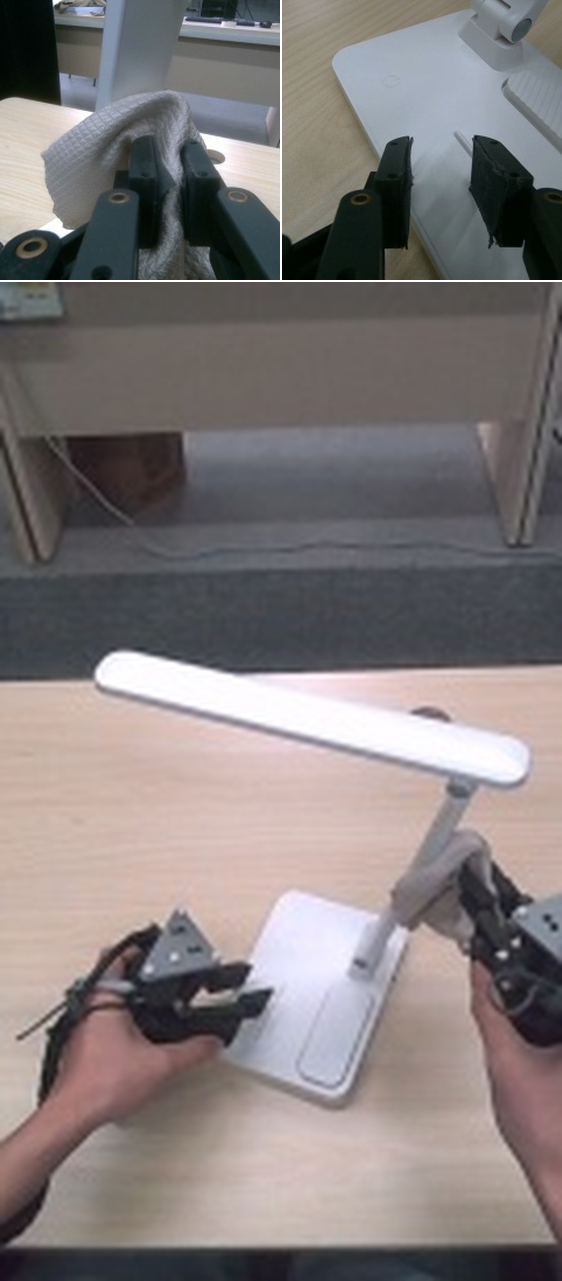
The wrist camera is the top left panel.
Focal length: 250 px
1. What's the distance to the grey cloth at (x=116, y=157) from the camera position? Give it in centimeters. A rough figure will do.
That's 10 centimeters.
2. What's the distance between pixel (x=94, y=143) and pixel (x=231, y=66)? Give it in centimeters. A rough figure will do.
They're about 155 centimeters apart.
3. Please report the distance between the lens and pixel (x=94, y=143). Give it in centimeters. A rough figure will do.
Its depth is about 10 centimeters.
